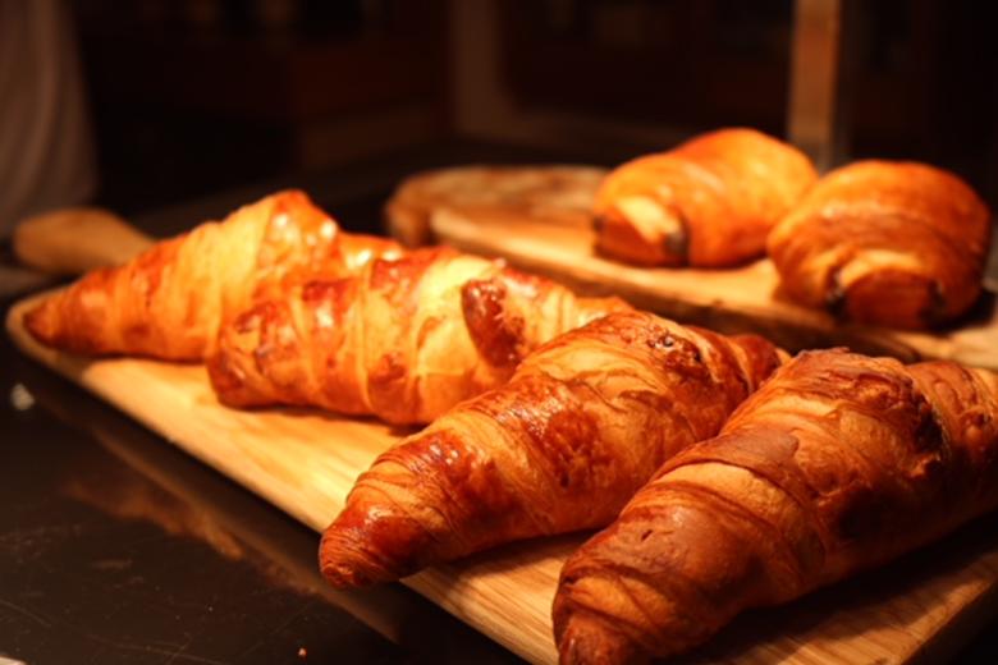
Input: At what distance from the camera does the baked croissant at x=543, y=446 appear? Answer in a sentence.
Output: I'd say 20.1in.
